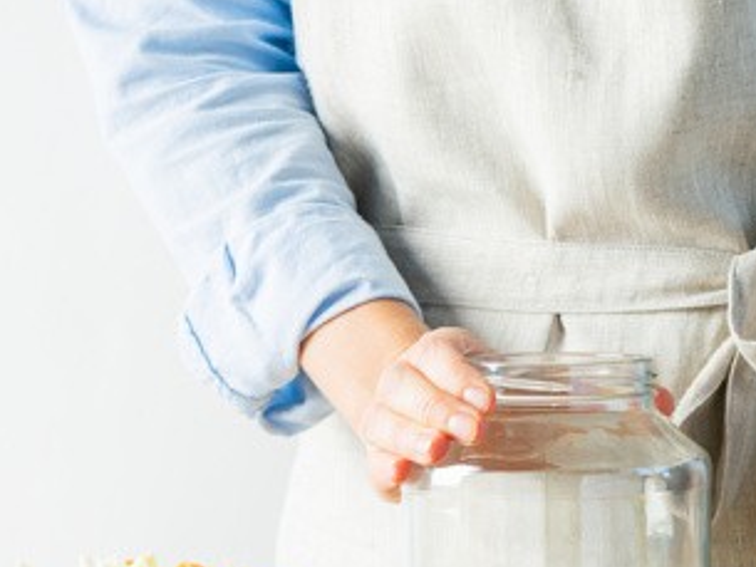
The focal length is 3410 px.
- Checking: how far is the shirt cuff located at column 281, row 313 from the glass jar located at column 566, row 550? A rough figure will do. Use a full sentence.
- The distance from the shirt cuff located at column 281, row 313 to the glass jar located at column 566, row 550 is 0.3 meters.
- How about the shirt cuff located at column 281, row 313, does it exceed 0.3 meters across? (Y/N)
- N
